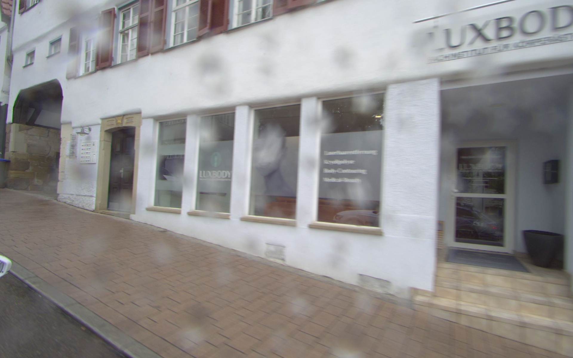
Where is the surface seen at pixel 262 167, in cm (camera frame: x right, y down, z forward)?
(-47, -35, 550)

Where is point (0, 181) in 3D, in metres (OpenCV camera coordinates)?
(-10.61, -0.21, 10.87)

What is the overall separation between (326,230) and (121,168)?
6164mm

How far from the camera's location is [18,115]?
11.2m

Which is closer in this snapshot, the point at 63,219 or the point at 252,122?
the point at 252,122

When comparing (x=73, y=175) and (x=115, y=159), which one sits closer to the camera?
(x=115, y=159)

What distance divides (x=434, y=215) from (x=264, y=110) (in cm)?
341

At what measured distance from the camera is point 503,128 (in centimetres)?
526

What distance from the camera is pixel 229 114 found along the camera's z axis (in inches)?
235

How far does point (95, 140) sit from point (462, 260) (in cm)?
916

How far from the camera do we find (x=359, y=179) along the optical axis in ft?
14.9

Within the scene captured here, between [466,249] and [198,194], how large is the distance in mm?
5486

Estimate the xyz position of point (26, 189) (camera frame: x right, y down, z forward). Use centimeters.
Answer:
(-1010, 9, 1138)

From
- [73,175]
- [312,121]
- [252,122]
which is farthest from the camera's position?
[73,175]

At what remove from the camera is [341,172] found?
4715mm

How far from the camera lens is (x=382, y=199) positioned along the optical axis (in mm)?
4339

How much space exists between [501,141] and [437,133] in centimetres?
244

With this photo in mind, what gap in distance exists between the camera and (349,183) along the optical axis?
4614 millimetres

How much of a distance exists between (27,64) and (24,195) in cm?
481

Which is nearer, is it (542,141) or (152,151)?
(542,141)

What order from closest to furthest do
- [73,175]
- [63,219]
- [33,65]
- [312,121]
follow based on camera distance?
[312,121]
[63,219]
[73,175]
[33,65]

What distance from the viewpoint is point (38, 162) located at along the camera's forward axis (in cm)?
1172

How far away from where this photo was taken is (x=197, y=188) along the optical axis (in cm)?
630
